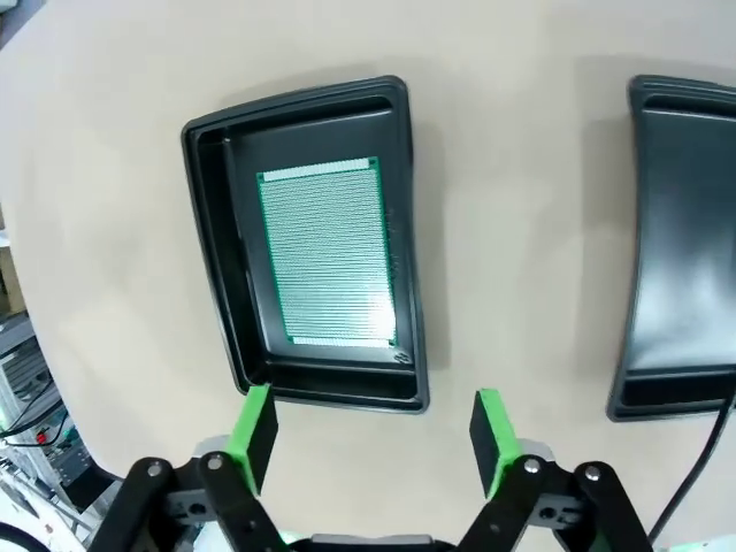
camera range to point x=168, y=224 = 284 mm
camera range to point x=63, y=465 = 1137 mm
camera range to point x=360, y=159 = 226 mm
camera range to point x=248, y=48 = 222 mm
camera range to point x=459, y=267 = 235 mm
camera range to point x=184, y=119 = 251 mm
